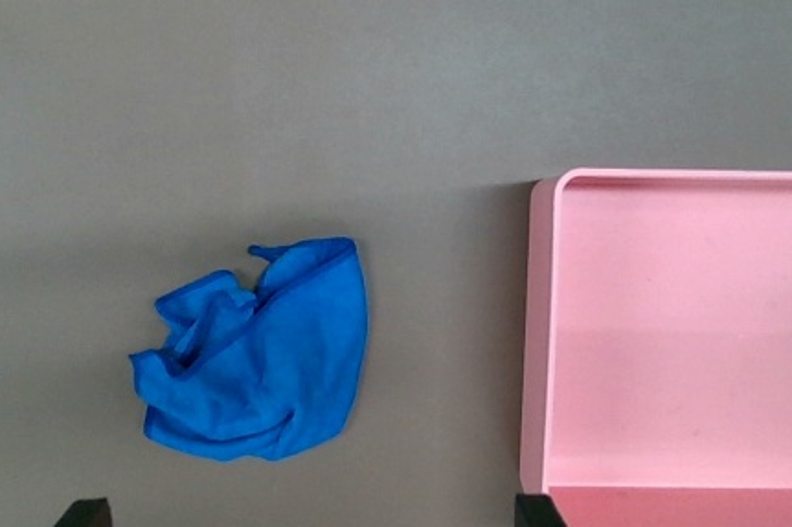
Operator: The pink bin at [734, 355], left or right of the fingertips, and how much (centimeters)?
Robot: Right: 27.5 centimeters.
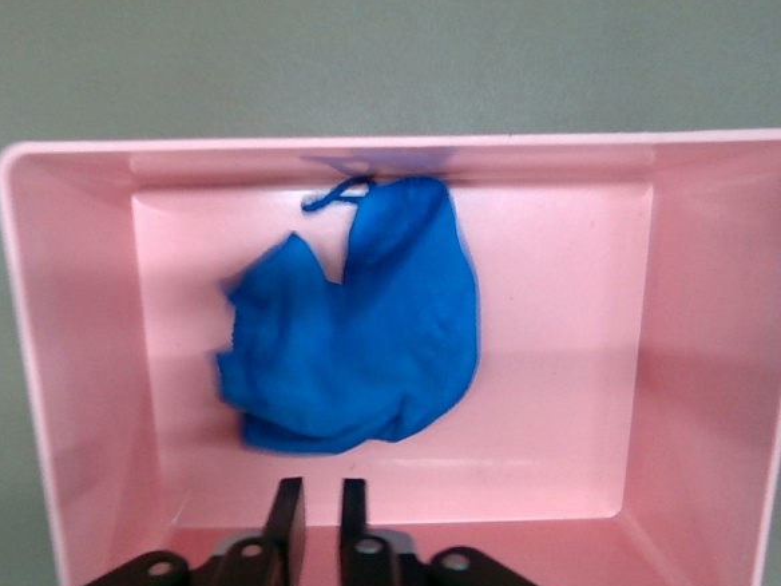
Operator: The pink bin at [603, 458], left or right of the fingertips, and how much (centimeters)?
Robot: Right: 17.2 centimeters.
